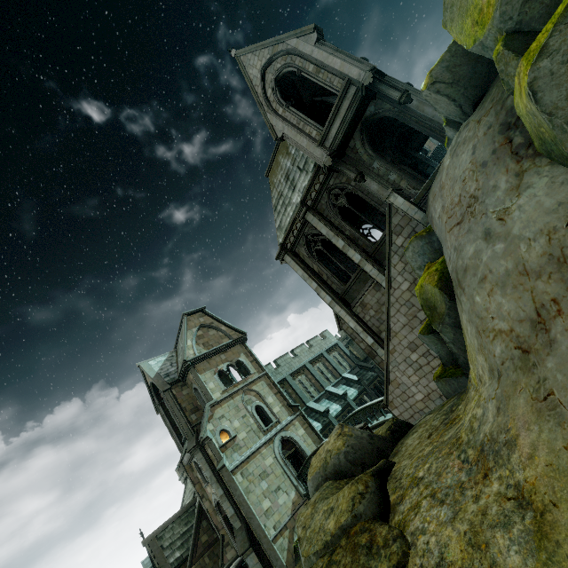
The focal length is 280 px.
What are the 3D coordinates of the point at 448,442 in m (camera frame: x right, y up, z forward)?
(3.27, -3.14, 5.64)

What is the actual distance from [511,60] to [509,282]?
13.6ft

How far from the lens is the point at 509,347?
183 inches

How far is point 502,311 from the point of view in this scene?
16.2ft

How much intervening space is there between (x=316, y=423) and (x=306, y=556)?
851 inches

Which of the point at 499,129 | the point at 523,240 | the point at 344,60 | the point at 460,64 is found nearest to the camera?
the point at 523,240

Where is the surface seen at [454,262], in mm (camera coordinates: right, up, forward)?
(4075, 519, 6773)

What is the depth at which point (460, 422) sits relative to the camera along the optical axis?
6.02 metres

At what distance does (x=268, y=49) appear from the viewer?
620 inches

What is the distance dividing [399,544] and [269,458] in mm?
18827

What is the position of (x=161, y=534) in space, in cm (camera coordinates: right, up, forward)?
(-1055, -2167, 2455)

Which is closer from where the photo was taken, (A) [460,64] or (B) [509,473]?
(B) [509,473]

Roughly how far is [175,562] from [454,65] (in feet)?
114

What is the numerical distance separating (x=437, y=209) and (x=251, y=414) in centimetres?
2041

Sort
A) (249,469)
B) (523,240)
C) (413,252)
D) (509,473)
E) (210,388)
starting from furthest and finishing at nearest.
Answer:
(210,388)
(249,469)
(413,252)
(523,240)
(509,473)

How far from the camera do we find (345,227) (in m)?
16.4

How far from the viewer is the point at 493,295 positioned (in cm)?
521

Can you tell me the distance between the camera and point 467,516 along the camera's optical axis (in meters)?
3.80

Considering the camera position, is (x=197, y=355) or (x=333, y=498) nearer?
(x=333, y=498)

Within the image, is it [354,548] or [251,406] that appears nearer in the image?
[354,548]

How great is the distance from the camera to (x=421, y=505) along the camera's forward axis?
15.5ft

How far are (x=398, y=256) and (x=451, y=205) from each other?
4.63 metres

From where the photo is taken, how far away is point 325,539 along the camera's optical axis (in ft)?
18.2
